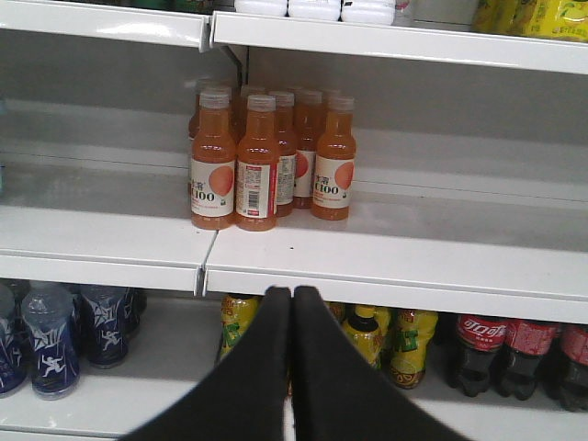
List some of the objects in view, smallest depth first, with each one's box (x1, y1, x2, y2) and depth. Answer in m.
- yellow snack bag: [524, 0, 588, 42], 0.544 m
- orange juice bottle: [191, 89, 236, 230], 0.637 m
- orange juice bottle: [235, 95, 280, 232], 0.645 m
- orange juice bottle: [235, 85, 266, 139], 0.689 m
- orange juice bottle: [269, 91, 298, 217], 0.694 m
- yellow bottle: [343, 305, 382, 368], 0.694 m
- orange juice bottle: [311, 96, 356, 220], 0.714 m
- orange juice bottle: [294, 89, 322, 209], 0.738 m
- yellow bottle: [220, 293, 259, 358], 0.743 m
- dark cola bottle: [448, 314, 506, 397], 0.767 m
- dark cola bottle: [496, 319, 558, 401], 0.770 m
- yellow snack bag: [390, 310, 437, 389], 0.770 m
- dark cola bottle: [559, 324, 588, 412], 0.780 m
- orange juice bottle: [187, 78, 219, 196], 0.810 m

